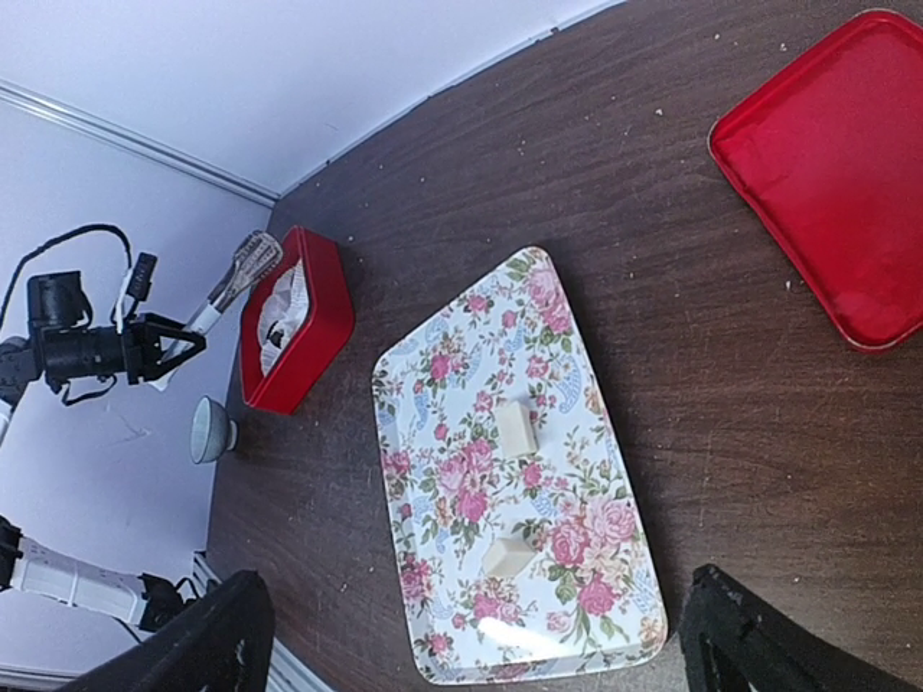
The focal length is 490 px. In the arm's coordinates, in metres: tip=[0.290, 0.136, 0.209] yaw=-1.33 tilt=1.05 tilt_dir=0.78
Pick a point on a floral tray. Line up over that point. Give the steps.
Floral tray: at (581, 611)
Going straight down, the gripper lands at: (725, 550)
Gap right in the picture ≈ -0.093 m
Gap up in the picture ≈ -0.030 m
Picture right, in the arm's axes = (cos(yaw), sin(yaw)) = (cos(-1.33), sin(-1.33)) = (0.238, -0.971)
Picture up, in the arm's axes = (-sin(yaw), cos(yaw)) = (0.971, 0.238)
Move = gap right · picture right + gap up · picture up = -0.093 · (0.238, -0.971) + (-0.030) · (0.971, 0.238) = (-0.051, 0.083) m
Goal = tip + move = (0.290, 0.136) + (-0.051, 0.083) = (0.239, 0.219) m
Length of the move = √((-0.051)² + 0.083²) = 0.097 m
Already lined up (within 0.02 m)? 0.097 ≥ 0.02, so no
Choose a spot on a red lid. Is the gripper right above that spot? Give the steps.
Red lid: at (822, 150)
Going straight down, the gripper lands at: (725, 550)
Gap right in the picture ≈ 0.122 m
Gap up in the picture ≈ 0.211 m
Picture right, in the arm's axes = (cos(yaw), sin(yaw)) = (cos(-1.33), sin(-1.33)) = (0.238, -0.971)
Picture up, in the arm's axes = (-sin(yaw), cos(yaw)) = (0.971, 0.238)
Move = gap right · picture right + gap up · picture up = 0.122 · (0.238, -0.971) + 0.211 · (0.971, 0.238) = (0.234, -0.068) m
Goal = tip + move = (0.290, 0.136) + (0.234, -0.068) = (0.524, 0.068) m
Length of the move = √(0.234² + (-0.068)²) = 0.244 m
Lined up (within 0.02 m)? 0.244 ≥ 0.02, so no
